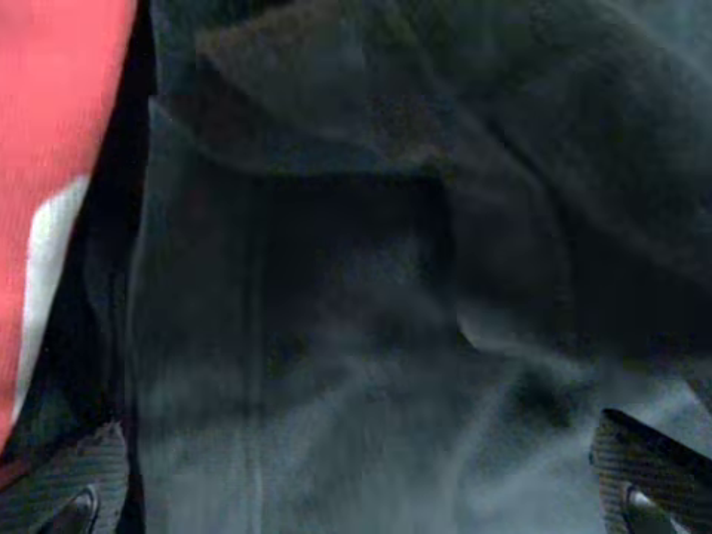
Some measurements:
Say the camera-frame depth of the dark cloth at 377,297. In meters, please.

roughly 0.093 m

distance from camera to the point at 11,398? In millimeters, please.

roughly 89 mm

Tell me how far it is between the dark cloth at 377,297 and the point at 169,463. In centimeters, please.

roughly 5.2 cm

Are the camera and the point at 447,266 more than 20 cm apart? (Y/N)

N

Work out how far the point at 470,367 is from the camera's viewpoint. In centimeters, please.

roughly 9.8 cm

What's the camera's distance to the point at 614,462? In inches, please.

roughly 3.4 in

